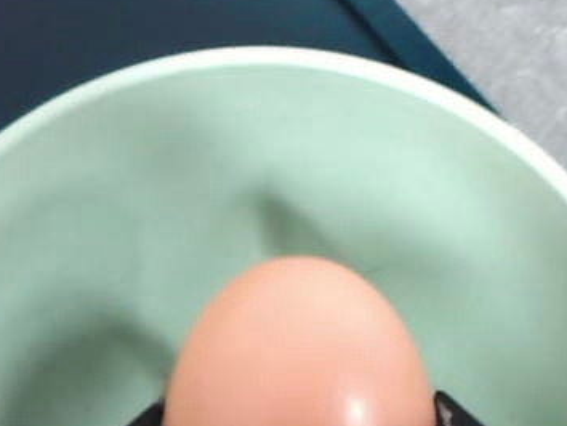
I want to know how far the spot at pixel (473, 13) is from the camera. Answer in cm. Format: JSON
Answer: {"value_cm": 19.8}
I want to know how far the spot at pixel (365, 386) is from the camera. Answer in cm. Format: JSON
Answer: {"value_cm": 10.1}
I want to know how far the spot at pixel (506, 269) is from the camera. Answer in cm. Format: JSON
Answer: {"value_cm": 13.8}
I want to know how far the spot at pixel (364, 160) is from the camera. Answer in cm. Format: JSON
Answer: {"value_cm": 14.3}
